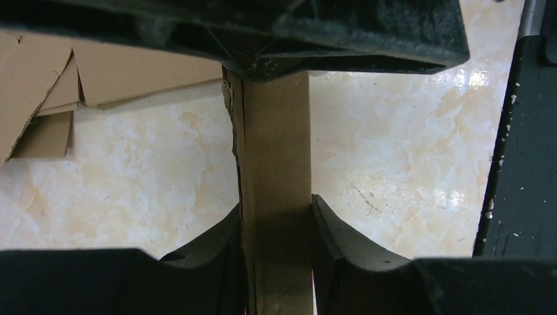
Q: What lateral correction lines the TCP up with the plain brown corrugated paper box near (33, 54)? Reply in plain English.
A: Looks like 24cm to the left.
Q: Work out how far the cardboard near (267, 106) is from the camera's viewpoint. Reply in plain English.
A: It's roughly 12cm from the lens.
